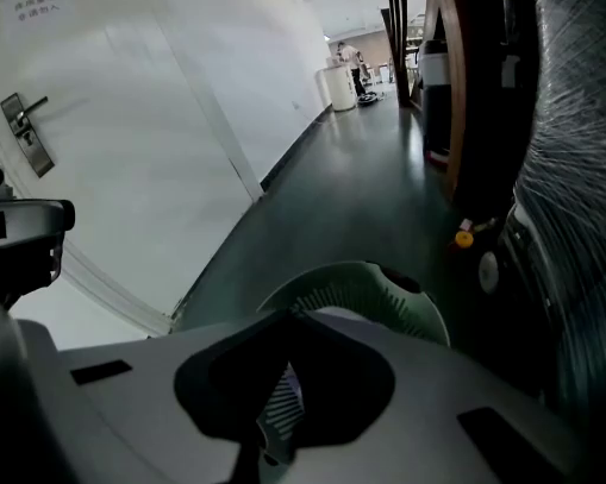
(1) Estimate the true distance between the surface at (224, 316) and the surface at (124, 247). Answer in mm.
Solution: About 508 millimeters
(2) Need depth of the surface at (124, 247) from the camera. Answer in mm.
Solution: About 537 millimeters
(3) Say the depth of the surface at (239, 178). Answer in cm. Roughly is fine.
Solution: About 110 centimeters
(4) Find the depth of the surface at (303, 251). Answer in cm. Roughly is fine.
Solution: About 81 centimeters
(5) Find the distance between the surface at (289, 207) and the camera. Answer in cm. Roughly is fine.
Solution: About 108 centimeters
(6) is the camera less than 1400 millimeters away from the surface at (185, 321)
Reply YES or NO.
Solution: YES
